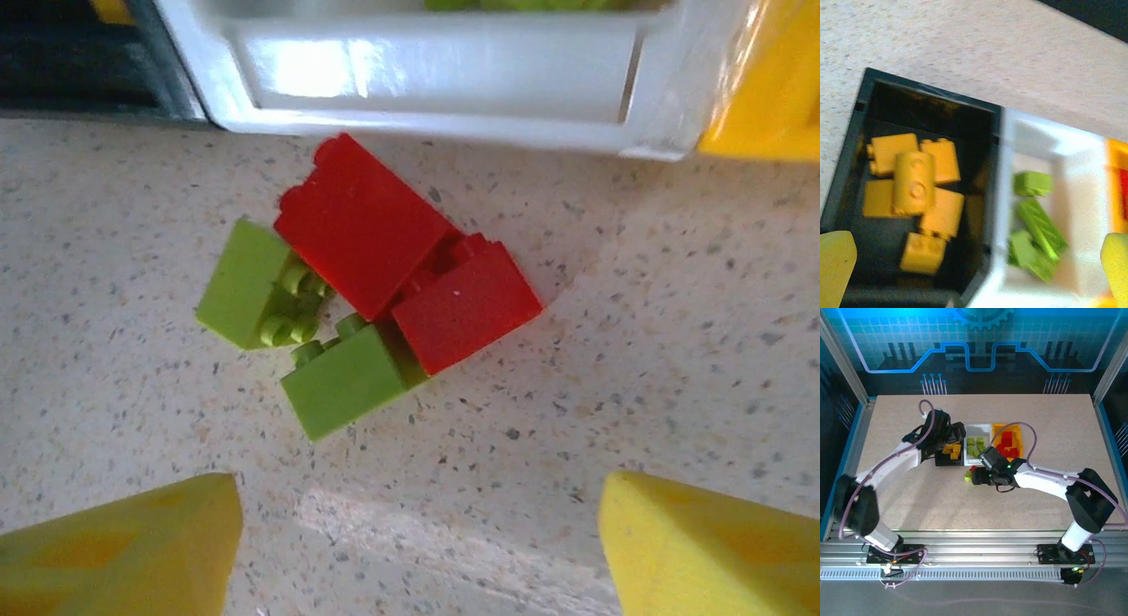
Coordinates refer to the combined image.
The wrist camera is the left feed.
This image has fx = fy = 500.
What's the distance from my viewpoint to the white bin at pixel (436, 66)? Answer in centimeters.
11.0 cm
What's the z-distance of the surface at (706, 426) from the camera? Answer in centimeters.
13.1 cm
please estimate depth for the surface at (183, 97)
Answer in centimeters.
13.4 cm
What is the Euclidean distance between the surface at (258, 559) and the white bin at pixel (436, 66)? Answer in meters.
0.164 m
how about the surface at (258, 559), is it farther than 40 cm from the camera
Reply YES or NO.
NO
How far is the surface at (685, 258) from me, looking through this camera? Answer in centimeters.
13.2 cm
